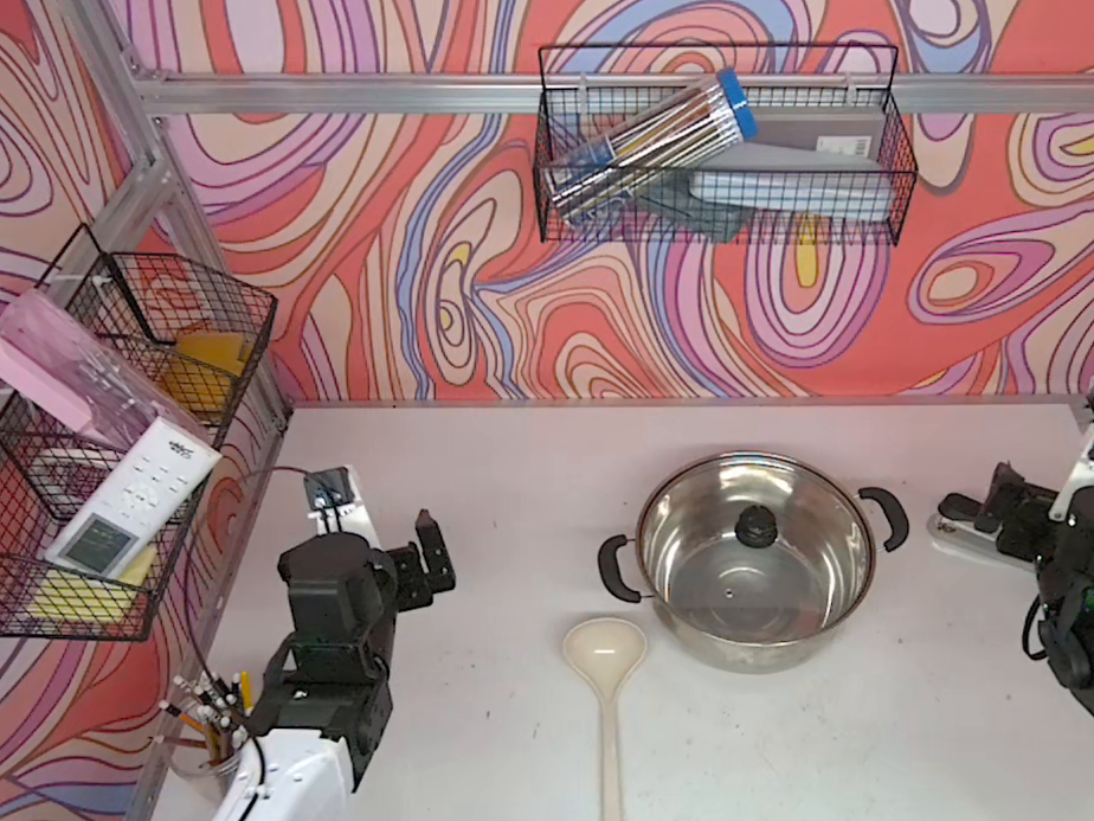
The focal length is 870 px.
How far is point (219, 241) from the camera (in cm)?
105.3
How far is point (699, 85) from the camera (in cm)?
81.5
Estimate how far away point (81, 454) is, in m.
0.703
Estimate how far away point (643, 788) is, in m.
0.882
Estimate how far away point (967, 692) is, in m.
0.947
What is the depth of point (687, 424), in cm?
127.4
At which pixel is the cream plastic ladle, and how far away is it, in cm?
(611, 649), 94.6 cm
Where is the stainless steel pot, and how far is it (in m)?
(742, 560), 1.059 m
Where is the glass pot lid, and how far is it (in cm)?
(751, 547), 91.5 cm
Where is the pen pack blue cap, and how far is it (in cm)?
(714, 113), 79.4 cm
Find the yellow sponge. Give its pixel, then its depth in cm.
(82, 600), 66.3 cm
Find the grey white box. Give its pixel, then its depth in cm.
(802, 162), 89.6 cm
